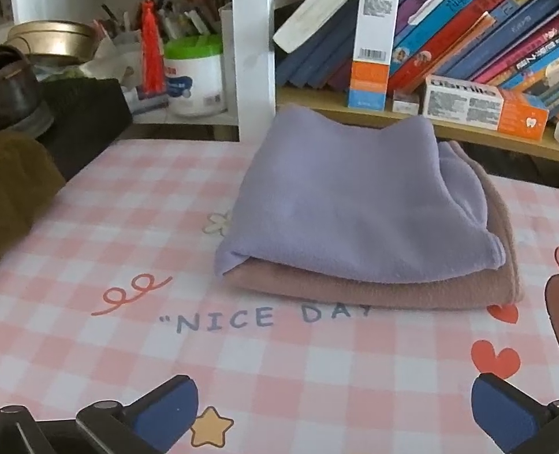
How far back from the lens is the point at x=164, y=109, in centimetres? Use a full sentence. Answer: Measured from the camera, the point at x=164, y=109 is 56.3 centimeters away.
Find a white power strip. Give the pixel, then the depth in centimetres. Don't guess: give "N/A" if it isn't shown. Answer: N/A
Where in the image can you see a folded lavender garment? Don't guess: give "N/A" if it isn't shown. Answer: x=352, y=205
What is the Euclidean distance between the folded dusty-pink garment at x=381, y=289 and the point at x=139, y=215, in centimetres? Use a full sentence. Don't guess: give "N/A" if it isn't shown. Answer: In the real scene, the folded dusty-pink garment at x=381, y=289 and the point at x=139, y=215 are separated by 22.5 centimeters, point to point.
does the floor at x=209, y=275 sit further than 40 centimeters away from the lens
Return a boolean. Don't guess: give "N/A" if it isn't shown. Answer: N/A
